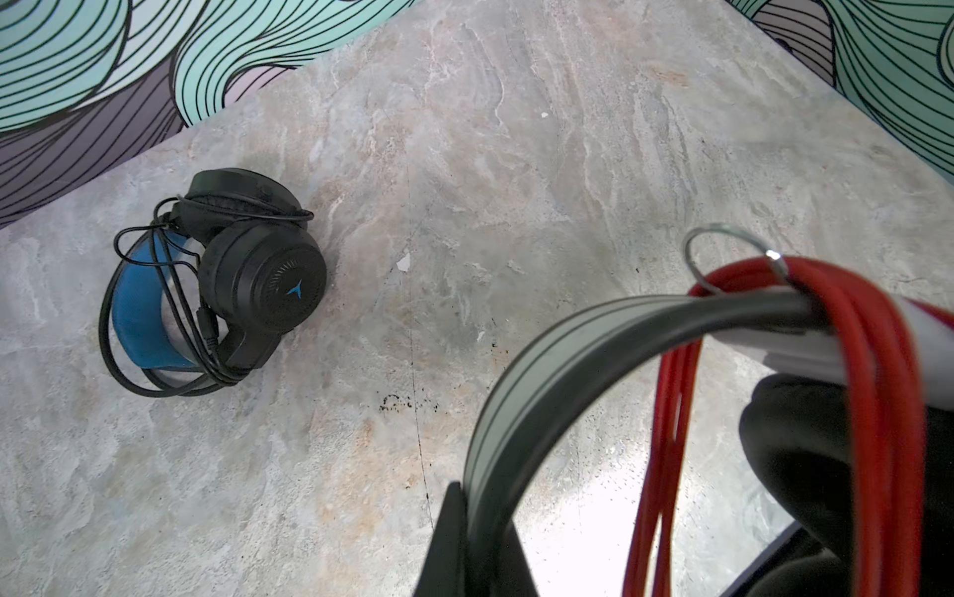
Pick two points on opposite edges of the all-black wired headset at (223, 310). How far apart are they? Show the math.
True size ≈ 17.5 cm
Edge pixels: (152, 213), (263, 363)
Size in the image = √((263 − 152)² + (363 − 213)²) = 187 px
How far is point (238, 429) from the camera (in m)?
0.327
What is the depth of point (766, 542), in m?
0.291
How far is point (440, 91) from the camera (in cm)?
43.2
